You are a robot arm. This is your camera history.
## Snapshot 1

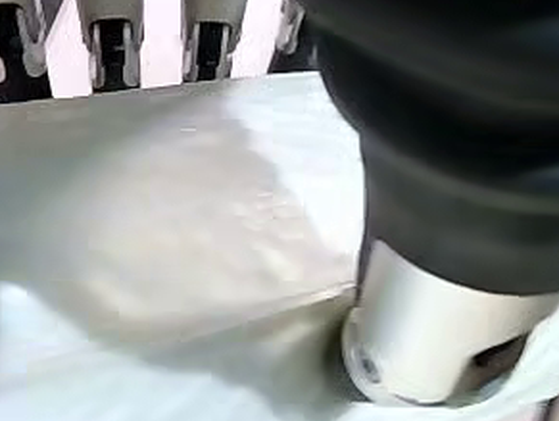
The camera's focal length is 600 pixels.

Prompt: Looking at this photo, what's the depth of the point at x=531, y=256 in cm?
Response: 6.6 cm

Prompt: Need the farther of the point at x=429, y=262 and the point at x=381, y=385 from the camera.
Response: the point at x=381, y=385

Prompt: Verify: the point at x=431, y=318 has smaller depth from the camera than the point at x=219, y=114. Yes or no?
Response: yes

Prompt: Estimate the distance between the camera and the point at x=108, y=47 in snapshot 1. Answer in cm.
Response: 14.7 cm

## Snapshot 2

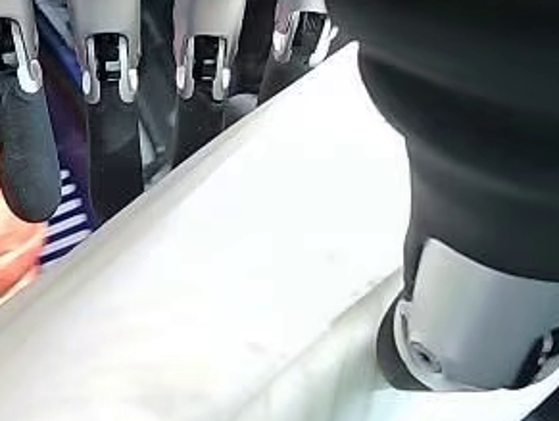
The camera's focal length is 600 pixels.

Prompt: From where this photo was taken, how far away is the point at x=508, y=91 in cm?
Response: 5.6 cm

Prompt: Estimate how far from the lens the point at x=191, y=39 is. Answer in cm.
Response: 15.2 cm

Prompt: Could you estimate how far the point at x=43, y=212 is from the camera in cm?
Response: 15.4 cm

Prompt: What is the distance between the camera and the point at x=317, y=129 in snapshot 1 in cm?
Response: 13.3 cm

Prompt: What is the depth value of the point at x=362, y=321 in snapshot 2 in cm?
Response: 10.4 cm

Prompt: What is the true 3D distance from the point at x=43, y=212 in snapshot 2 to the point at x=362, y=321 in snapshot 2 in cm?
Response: 9.3 cm

